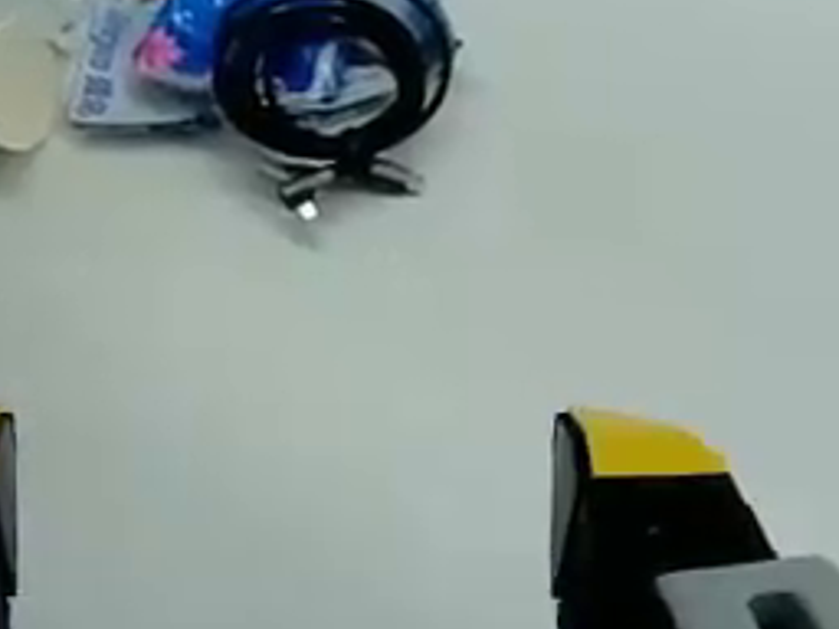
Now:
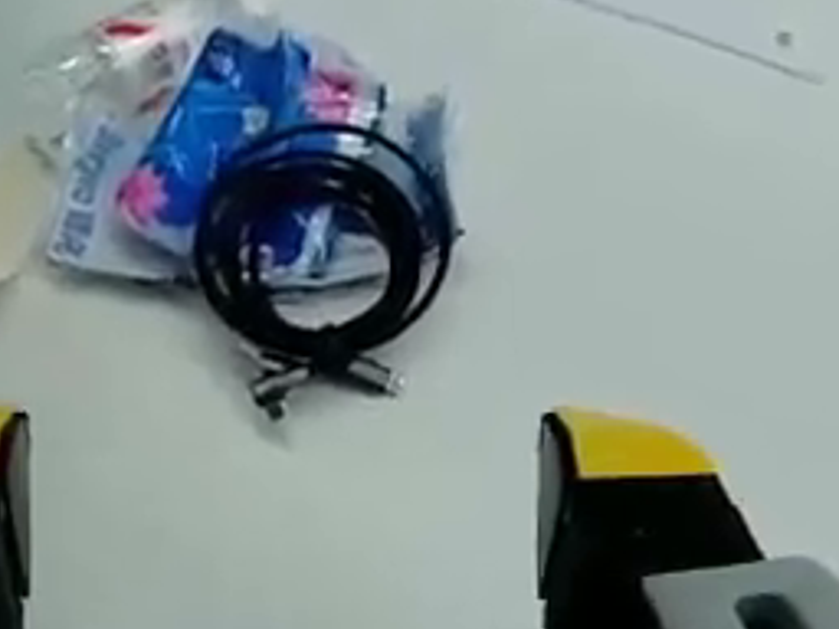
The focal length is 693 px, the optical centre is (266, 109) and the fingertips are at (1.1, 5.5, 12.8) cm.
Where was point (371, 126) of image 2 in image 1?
out of view
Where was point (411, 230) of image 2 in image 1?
[413, 55]
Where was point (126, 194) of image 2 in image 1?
[142, 53]
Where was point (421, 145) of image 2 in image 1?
out of view
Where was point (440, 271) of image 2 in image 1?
[443, 84]
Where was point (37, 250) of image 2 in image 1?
[60, 116]
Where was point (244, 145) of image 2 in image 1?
out of view
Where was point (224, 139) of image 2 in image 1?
out of view
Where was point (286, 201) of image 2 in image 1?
[294, 39]
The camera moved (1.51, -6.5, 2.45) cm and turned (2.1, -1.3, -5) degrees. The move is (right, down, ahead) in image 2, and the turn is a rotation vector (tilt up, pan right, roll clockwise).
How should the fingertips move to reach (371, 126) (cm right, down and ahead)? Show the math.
Same point in image 1: out of view, so can't triangulate
Depth: about 36.5 cm
Right of the camera = (x - centre x) * depth / focal length = (371 - 266) * 36.5 / 693 = 5.5 cm
Down from the camera = (y - centre y) * depth / focal length = (126 - 109) * 36.5 / 693 = 0.9 cm
Offset = (right, down, depth) - fingertips = (5.5, 0.9, 36.5) - (1.1, 5.5, 12.8) = (4.4, -4.6, 23.7) cm
If I closed now, would that point be between the fingertips? no
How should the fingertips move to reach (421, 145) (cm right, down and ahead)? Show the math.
Same point in image 1: out of view, so can't triangulate
Depth: about 34.6 cm
Right of the camera = (x - centre x) * depth / focal length = (421 - 266) * 34.6 / 693 = 7.7 cm
Down from the camera = (y - centre y) * depth / focal length = (145 - 109) * 34.6 / 693 = 1.8 cm
Offset = (right, down, depth) - fingertips = (7.7, 1.8, 34.6) - (1.1, 5.5, 12.8) = (6.6, -3.7, 21.8) cm
If I closed now, would that point be between the fingertips? no
